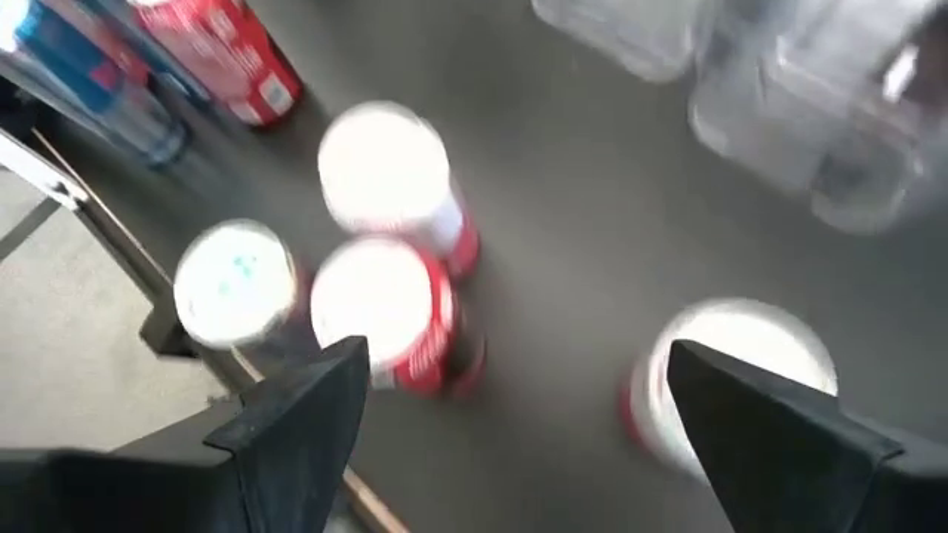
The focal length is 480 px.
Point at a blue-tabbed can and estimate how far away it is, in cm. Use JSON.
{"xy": [80, 80], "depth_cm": 32.9}
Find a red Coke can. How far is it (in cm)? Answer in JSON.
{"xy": [212, 34], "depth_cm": 31.5}
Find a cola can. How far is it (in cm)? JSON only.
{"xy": [382, 301], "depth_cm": 21.2}
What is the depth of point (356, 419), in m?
0.096
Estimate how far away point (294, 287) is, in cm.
21.7
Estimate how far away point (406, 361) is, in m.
0.206
